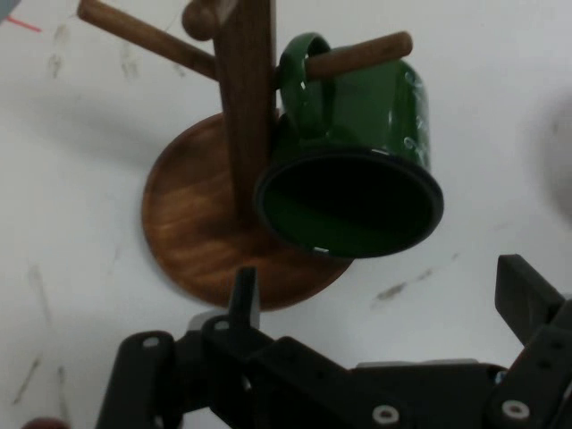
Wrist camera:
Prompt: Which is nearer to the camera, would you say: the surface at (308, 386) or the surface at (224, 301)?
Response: The surface at (308, 386)

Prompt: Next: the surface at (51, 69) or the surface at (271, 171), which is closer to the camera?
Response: The surface at (271, 171)

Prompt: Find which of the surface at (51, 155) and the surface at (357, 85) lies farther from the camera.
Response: The surface at (51, 155)

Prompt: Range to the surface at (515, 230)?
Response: About 37.7 cm

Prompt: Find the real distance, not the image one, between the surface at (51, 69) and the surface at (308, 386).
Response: About 39.7 cm

